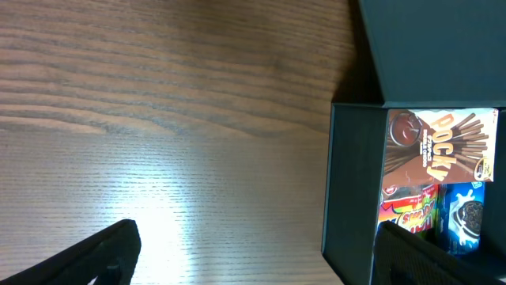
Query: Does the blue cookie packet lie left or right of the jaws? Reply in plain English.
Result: The blue cookie packet lies to the gripper's right.
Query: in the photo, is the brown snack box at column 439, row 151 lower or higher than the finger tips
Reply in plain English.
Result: In the photo, the brown snack box at column 439, row 151 appears higher than the finger tips.
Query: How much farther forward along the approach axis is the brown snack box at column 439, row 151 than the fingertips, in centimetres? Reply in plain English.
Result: The forward offset of the brown snack box at column 439, row 151 from the gripper's fingertips along the tool axis is 14.3 cm.
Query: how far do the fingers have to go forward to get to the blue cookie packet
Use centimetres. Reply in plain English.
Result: In the pointing direction, the distance still to close between the jaws and the blue cookie packet is 15.6 cm.
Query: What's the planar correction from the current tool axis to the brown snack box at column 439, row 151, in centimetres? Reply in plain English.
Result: The sideways and vertical offset from the gripper's axis to the brown snack box at column 439, row 151 is 17.6 cm to the right and 4.2 cm down.
